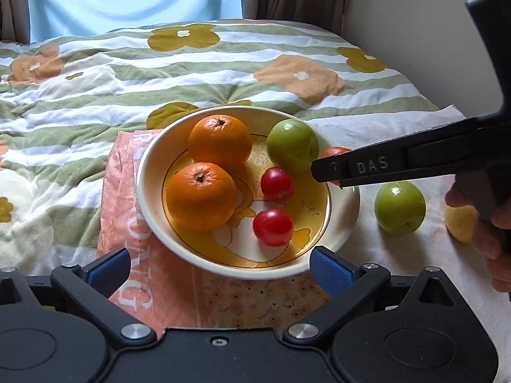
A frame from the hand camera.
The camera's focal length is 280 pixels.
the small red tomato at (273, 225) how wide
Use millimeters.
32 millimeters wide.
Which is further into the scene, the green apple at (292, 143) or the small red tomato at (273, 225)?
That would be the green apple.
